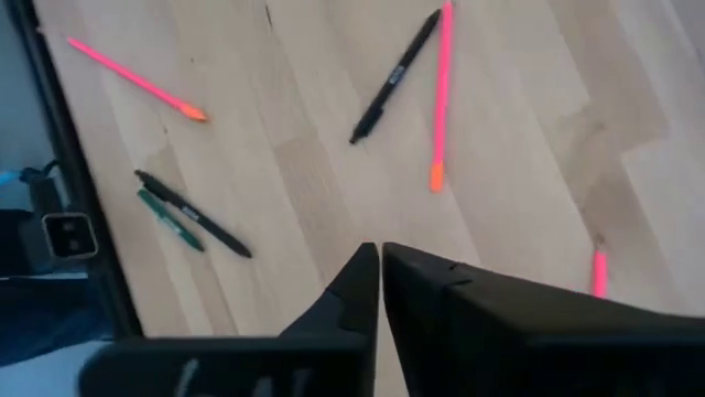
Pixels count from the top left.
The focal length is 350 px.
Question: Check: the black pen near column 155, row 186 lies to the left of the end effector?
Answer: yes

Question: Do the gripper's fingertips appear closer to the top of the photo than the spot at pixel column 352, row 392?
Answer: yes

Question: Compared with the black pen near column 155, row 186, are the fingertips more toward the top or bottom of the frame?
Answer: bottom

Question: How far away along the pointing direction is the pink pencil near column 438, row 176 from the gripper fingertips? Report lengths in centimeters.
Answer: 20.8

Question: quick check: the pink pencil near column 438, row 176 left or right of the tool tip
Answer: right

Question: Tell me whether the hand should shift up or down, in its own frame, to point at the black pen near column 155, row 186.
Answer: down

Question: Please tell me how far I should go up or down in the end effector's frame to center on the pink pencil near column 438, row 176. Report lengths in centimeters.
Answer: 4.1 down

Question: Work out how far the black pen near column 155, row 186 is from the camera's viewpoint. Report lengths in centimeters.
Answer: 34.9

